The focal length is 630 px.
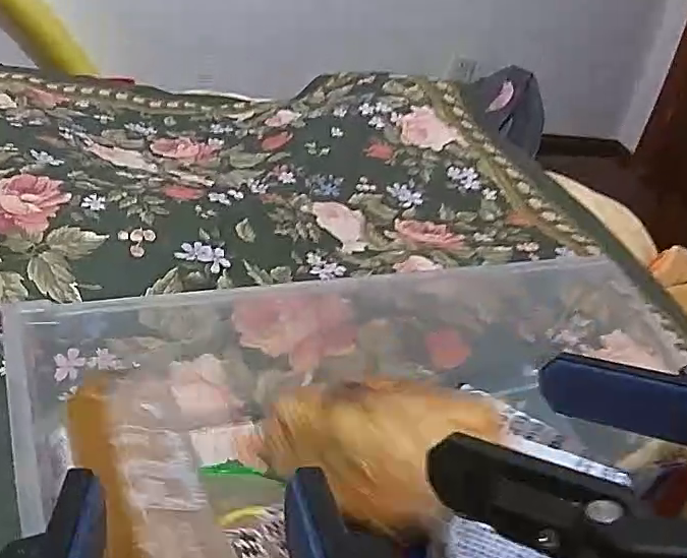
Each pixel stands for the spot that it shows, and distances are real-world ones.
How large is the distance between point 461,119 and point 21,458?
50.8cm

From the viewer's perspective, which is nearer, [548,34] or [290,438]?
[290,438]

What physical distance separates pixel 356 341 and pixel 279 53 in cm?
131.8

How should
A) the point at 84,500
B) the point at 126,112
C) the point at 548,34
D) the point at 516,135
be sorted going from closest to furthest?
the point at 84,500
the point at 126,112
the point at 516,135
the point at 548,34

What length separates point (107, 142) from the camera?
46.9 centimetres

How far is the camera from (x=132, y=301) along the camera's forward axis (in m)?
0.178

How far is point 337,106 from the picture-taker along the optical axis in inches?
21.71

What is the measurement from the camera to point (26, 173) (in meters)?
0.325

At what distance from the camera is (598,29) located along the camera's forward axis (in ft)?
5.916

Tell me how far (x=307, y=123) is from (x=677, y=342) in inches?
13.39

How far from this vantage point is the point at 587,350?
28.8cm

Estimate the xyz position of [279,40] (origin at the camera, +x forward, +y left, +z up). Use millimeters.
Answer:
(1396, 130, 564)

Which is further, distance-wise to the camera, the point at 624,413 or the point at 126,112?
the point at 126,112

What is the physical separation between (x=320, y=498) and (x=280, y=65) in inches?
57.31

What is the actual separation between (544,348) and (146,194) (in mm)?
229

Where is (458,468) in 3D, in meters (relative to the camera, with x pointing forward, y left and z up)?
(0.139, -0.028, -0.043)

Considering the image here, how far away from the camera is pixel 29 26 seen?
1.086 metres

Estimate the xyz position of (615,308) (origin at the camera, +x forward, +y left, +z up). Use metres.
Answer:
(0.271, -0.127, -0.011)

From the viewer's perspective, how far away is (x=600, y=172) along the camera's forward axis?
210.4cm

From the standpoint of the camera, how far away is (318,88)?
2.123 feet

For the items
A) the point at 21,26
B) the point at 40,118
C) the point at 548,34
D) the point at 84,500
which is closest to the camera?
the point at 84,500

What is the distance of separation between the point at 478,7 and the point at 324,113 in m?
1.249

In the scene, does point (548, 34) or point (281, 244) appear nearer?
point (281, 244)
